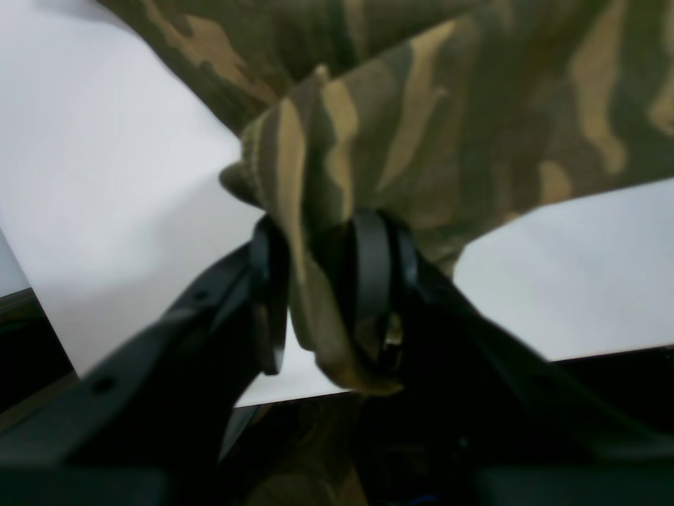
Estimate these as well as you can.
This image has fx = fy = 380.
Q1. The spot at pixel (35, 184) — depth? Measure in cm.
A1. 27.4cm

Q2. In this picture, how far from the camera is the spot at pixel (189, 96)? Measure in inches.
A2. 8.6in

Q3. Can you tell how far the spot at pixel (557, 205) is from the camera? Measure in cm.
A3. 16.1cm

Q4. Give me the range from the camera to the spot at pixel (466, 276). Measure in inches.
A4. 7.4in

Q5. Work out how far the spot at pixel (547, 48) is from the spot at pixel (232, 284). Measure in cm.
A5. 14.4cm

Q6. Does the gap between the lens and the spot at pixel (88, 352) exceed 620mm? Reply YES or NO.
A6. NO

